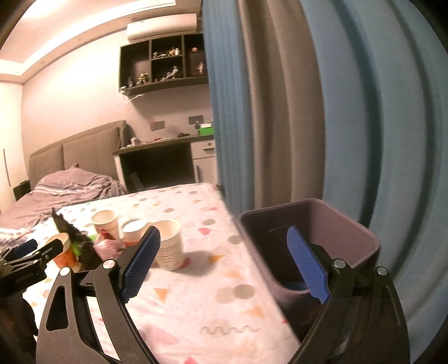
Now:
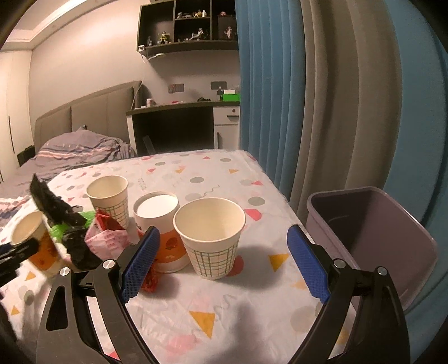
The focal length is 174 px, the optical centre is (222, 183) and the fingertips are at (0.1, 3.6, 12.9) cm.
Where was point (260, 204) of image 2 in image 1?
[211, 224]
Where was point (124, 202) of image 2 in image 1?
[116, 227]
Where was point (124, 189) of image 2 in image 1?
[116, 219]
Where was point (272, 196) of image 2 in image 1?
[221, 217]
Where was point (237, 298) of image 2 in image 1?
[183, 281]
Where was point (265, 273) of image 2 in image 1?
[203, 267]
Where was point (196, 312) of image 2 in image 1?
[157, 288]
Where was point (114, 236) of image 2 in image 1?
[111, 242]
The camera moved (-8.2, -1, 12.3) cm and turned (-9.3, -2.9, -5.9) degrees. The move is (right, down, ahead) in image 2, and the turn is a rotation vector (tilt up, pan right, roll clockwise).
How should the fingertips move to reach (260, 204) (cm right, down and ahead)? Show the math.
Same point in image 1: (211, 224)
Lens distortion: small
With the camera's turn undone = (211, 224) rotated by (9.3, 2.9, 5.9) degrees = (217, 194)
Parallax in x = 217 - 260 = -43 px
Pixels from centre = 217 - 222 = -5 px
Depth = (focal length × move right - pixels from centre × move ahead) / parallax = (174 × (-8.2) - (-5) × 12.3) / (-43) = (-1426.8 - (-61.5)) / (-43) = -1365.3 / (-43) = 31.8 cm
Right of the camera ≈ 7.1 cm
Down from the camera ≈ 4.0 cm
From the fingertips = (right, down, depth) - fingertips = (7.1, 4.0, 31.8) - (0.1, 3.6, 12.9) = (7.0, 0.4, 18.9) cm
Between the fingers? no
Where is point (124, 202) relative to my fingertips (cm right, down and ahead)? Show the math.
Same point in image 1: (116, 227)
Lens distortion: too large to triangulate
Estimated depth ≈ 23.1 cm
Right of the camera ≈ -14.7 cm
Down from the camera ≈ 2.8 cm
From the fingertips = (right, down, depth) - fingertips = (-14.7, 2.8, 23.1) - (0.1, 3.6, 12.9) = (-14.8, -0.8, 10.2) cm
Between the fingers? no
